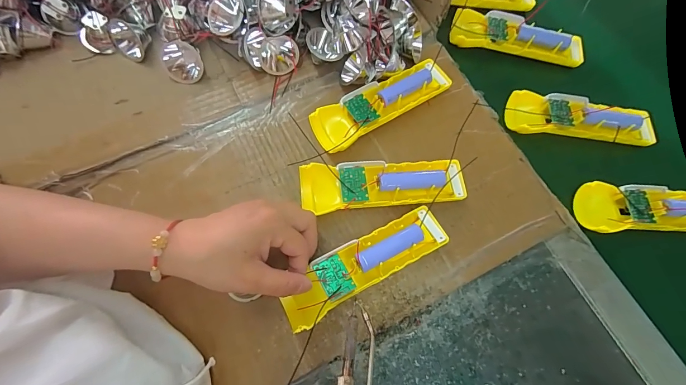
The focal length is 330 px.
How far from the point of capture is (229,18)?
34.2 centimetres

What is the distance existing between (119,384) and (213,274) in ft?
0.272

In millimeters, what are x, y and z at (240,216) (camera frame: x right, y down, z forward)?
(-77, 18, 248)

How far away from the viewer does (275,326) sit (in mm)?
294

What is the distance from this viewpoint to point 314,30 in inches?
14.07

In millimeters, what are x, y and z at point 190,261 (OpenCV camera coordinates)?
(-106, 48, 228)

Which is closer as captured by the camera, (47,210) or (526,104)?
(47,210)

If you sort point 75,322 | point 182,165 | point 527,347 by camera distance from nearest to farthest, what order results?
point 75,322 → point 527,347 → point 182,165

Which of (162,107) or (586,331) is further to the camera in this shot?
(162,107)

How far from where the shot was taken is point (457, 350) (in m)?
0.294

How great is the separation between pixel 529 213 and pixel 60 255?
1.277 ft

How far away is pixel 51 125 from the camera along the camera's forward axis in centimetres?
32.6

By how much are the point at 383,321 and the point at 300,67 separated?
28.6 cm

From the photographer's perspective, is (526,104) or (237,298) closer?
(237,298)

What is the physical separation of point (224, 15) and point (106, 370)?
1.059 ft

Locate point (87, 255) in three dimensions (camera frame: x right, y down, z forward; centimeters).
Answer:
(-17.6, 4.3, 22.6)

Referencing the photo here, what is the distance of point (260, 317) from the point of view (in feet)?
0.972

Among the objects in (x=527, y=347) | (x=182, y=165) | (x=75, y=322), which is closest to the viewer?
(x=75, y=322)

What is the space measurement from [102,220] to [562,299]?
38.7 centimetres

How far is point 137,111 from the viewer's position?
343 millimetres

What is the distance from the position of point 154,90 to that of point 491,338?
41.8 cm

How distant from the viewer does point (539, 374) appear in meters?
0.283

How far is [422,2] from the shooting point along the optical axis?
0.379 metres
